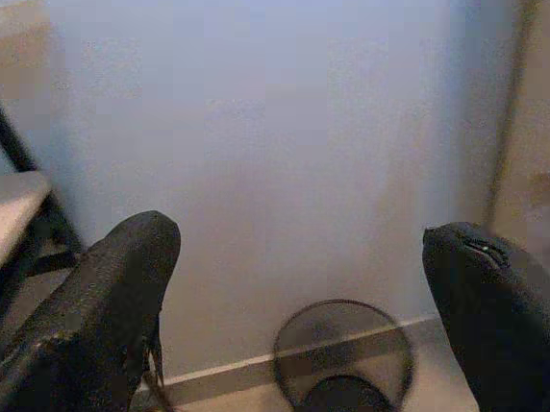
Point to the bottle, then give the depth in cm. I can't spot any bottle.
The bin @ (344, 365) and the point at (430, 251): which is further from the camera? The bin @ (344, 365) is further away.
